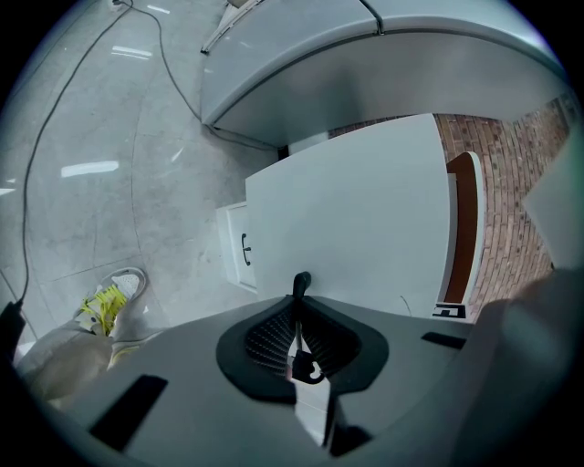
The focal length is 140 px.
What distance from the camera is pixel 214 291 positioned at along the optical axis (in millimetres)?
475

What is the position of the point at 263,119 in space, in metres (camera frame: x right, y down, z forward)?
(-0.126, -0.463, 0.477)

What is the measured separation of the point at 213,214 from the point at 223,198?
0.079m

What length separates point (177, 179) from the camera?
37.0 cm

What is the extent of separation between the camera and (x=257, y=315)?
0.074 m

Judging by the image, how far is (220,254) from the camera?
0.505 meters

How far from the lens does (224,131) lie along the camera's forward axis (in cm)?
49.6

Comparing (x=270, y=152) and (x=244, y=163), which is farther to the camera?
(x=270, y=152)

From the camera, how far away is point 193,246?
0.423m

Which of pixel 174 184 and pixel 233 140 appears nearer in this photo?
pixel 174 184

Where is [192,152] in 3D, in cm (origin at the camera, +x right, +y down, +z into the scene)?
(-37.3, -28.4, 40.1)

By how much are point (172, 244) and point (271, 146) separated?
0.712m

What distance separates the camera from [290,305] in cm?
9.5

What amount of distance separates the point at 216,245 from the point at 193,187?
23.4 centimetres

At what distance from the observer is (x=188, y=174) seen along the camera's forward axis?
1.313ft

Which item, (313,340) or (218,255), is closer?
(313,340)

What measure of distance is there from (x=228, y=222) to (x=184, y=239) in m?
0.165

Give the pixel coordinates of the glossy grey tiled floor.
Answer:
(81,181)
